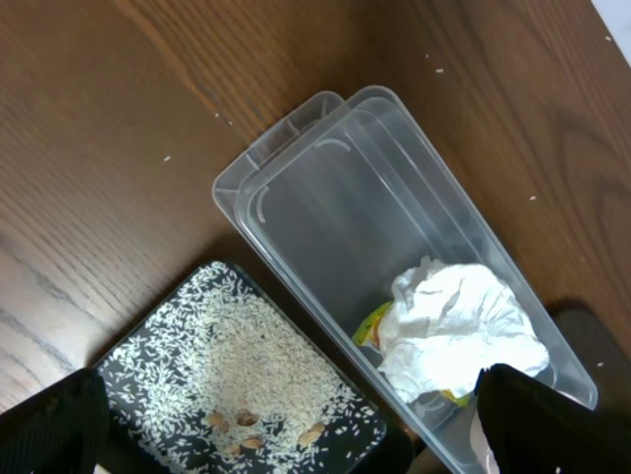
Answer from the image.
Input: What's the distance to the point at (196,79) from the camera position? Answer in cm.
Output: 34.5cm, roughly.
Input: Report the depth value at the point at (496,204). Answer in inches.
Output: Somewhere near 17.1in.
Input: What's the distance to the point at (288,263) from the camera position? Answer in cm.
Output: Close to 38.3cm.
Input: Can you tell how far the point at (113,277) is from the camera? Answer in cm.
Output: 34.4cm.
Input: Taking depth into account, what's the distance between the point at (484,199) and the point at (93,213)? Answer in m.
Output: The distance is about 0.359m.
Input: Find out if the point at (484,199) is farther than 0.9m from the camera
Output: no
